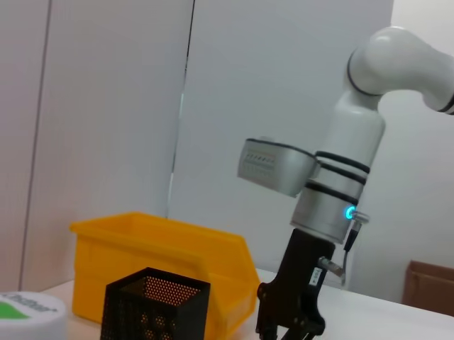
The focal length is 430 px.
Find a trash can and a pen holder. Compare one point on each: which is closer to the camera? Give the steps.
Trash can: pixel (163, 258), depth ≈ 48.8 cm
Pen holder: pixel (156, 307), depth ≈ 35.4 cm
Comparison: 35.4 < 48.8
Closer to the camera: pen holder
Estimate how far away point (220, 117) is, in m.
0.94
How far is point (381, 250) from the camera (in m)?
2.86
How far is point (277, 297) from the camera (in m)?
0.47
